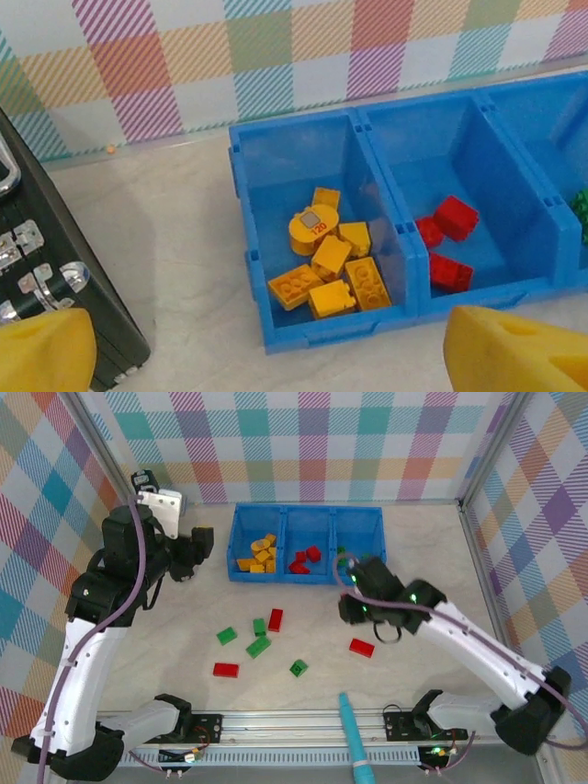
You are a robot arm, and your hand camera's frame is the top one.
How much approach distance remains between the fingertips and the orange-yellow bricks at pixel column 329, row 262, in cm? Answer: Approximately 33.5 centimeters.
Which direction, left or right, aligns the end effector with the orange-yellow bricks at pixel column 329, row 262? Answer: I'd say right.
